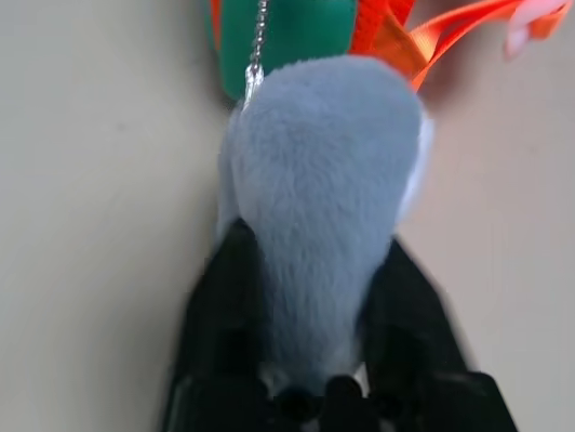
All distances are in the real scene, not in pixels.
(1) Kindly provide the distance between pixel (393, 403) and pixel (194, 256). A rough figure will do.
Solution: 14 centimeters
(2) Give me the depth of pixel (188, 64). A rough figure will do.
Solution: 25 centimeters
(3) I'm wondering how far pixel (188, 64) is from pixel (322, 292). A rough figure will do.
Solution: 20 centimeters
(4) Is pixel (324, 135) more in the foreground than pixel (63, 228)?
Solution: Yes
